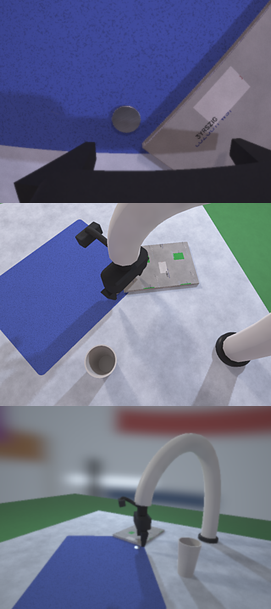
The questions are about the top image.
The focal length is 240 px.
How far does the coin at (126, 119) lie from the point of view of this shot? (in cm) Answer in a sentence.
The distance from the camera to the coin at (126, 119) is 17.7 cm.
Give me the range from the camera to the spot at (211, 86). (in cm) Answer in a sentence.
From the viewpoint of this photo, the spot at (211, 86) is 16.2 cm away.
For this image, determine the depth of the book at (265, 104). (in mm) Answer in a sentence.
The z-distance from the camera to the book at (265, 104) is 167 mm.
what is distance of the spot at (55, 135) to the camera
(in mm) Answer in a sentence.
Looking through the camera, the spot at (55, 135) is about 184 mm away.
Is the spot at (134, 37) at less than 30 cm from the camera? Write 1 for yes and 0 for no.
1
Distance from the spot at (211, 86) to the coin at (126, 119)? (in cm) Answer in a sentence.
Taking depth into account, the coin at (126, 119) and the spot at (211, 86) are 6.7 cm apart.
